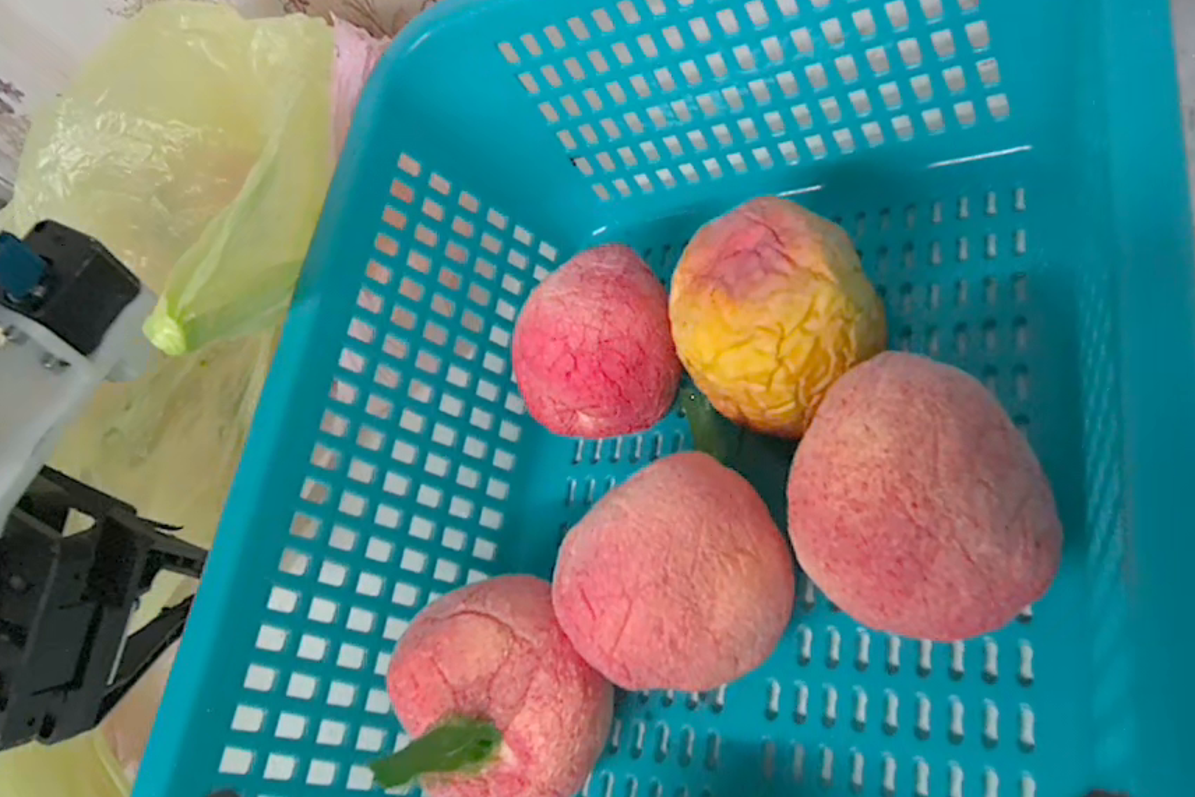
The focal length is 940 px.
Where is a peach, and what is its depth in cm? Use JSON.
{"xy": [922, 511], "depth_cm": 22.4}
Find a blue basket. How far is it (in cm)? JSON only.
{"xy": [876, 34], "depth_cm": 30.2}
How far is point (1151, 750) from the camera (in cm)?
14.6
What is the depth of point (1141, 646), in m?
0.15
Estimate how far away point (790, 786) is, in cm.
27.1
